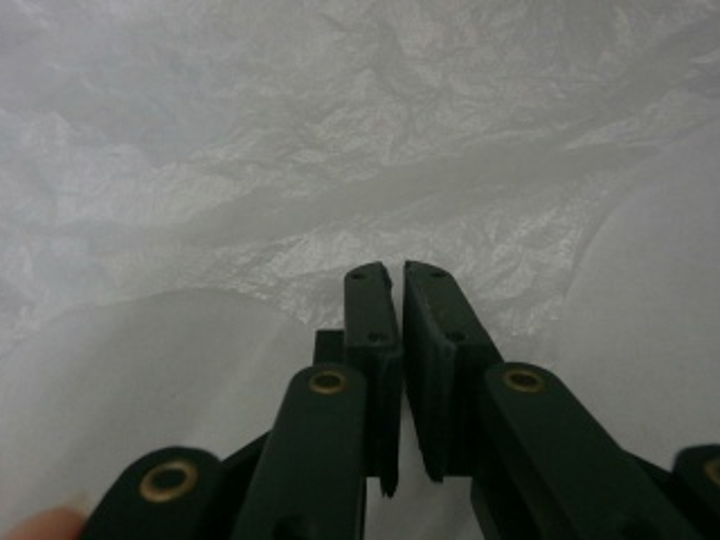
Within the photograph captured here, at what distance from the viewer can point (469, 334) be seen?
3.06 inches

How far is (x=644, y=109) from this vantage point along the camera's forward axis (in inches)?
5.16

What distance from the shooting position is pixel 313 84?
0.478 ft

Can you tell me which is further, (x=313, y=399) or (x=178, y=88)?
(x=178, y=88)

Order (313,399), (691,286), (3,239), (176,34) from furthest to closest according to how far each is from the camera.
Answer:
(176,34) → (3,239) → (691,286) → (313,399)

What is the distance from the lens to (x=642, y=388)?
103mm

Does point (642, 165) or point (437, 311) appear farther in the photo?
point (642, 165)

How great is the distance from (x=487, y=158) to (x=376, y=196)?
31 mm

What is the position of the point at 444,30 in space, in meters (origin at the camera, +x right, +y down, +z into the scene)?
(0.026, -0.073, 0.148)

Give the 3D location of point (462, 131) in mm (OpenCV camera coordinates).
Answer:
(28, -38, 133)

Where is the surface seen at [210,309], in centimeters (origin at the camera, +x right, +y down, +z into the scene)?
(-3.7, 1.0, 12.1)

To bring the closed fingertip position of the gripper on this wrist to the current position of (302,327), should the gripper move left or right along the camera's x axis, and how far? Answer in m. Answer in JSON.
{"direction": "left", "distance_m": 0.022}

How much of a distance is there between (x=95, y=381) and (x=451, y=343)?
89 mm

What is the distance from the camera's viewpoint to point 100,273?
0.128m

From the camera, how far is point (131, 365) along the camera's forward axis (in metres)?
0.117

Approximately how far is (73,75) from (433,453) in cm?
16.2

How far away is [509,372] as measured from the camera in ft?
0.233

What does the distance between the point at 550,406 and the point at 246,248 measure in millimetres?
86

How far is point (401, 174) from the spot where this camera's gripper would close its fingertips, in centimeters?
3.7

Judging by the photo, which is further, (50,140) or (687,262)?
(50,140)

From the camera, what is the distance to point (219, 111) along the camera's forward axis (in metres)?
0.146

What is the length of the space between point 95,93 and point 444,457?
5.94 inches

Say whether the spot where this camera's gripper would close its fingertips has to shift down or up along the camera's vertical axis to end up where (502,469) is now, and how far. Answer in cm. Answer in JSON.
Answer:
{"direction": "down", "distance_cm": 2.0}

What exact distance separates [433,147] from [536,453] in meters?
0.094

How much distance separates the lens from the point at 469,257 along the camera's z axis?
0.390ft

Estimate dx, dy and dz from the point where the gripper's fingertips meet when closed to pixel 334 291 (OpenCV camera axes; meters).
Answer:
(-0.015, -0.002, 0.006)

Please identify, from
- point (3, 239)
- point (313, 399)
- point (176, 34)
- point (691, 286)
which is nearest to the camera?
point (313, 399)
